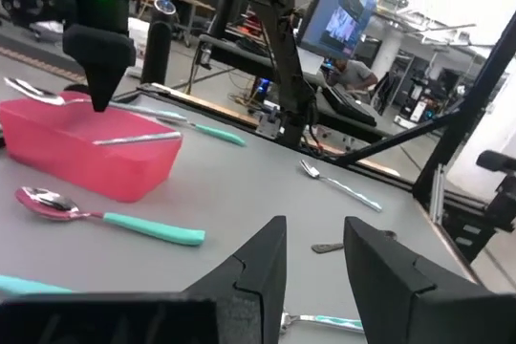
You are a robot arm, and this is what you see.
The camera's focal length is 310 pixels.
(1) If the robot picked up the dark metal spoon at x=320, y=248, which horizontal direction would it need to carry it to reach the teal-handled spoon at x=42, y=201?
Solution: left
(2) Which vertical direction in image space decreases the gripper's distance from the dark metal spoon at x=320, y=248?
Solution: down
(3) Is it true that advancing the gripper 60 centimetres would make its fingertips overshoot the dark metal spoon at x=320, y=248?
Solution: Yes.
